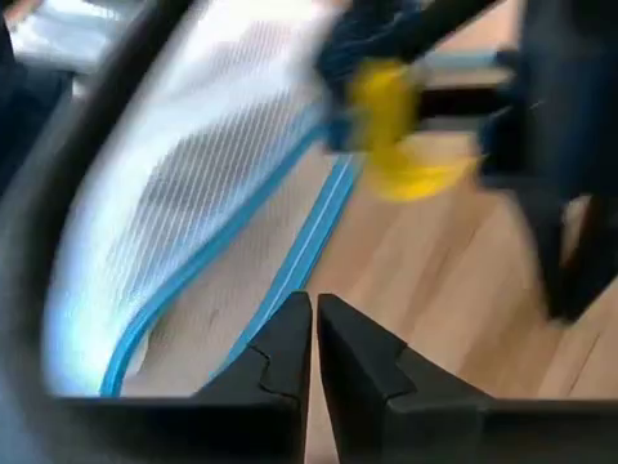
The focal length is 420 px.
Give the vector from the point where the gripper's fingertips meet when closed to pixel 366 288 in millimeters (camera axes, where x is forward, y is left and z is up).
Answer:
(109, -28, -9)

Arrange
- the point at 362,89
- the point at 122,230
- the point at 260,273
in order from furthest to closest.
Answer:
the point at 260,273 → the point at 122,230 → the point at 362,89

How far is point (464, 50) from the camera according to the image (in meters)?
0.290

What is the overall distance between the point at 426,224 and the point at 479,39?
15.1cm

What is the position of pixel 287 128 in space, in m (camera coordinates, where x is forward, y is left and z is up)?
(0.223, 0.012, 0.055)

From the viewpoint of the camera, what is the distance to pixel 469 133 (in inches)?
6.23

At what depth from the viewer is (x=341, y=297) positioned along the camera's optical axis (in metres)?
0.218

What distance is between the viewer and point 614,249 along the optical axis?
151mm

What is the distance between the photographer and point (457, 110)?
159 millimetres

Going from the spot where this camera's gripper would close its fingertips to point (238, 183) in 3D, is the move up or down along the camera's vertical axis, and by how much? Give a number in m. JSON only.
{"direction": "up", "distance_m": 0.044}

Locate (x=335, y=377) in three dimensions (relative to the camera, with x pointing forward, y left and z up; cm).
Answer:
(8.2, -0.5, -2.8)

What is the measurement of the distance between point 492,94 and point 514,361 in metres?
0.114

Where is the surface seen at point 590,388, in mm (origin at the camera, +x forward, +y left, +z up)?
(179, -115, -64)

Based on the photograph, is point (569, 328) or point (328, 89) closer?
point (328, 89)

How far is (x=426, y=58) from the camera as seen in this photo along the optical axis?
0.292 meters

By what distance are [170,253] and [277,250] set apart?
8.0cm

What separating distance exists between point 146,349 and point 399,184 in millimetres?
158

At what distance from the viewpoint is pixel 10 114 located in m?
0.274

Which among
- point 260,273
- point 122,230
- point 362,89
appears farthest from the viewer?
point 260,273

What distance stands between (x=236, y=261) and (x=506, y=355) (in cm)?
14.3

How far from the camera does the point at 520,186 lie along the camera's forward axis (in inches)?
5.66

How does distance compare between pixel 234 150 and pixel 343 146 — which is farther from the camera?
pixel 234 150

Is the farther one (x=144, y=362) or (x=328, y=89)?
(x=144, y=362)

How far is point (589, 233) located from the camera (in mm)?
161

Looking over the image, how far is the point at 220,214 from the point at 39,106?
214 millimetres

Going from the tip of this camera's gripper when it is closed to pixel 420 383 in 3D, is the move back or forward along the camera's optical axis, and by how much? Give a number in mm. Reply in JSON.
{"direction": "back", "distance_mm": 48}

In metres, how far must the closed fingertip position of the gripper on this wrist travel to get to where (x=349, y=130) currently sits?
0.071
